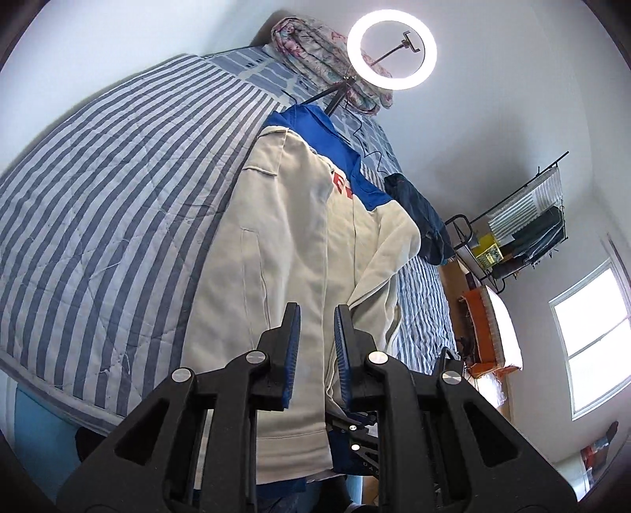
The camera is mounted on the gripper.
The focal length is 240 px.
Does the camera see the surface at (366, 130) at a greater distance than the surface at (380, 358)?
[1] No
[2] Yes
[2] Yes
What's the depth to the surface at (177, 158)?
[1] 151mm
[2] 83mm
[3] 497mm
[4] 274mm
[4] 274mm
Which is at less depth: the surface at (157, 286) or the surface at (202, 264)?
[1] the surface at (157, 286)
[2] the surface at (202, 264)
[1] the surface at (157, 286)
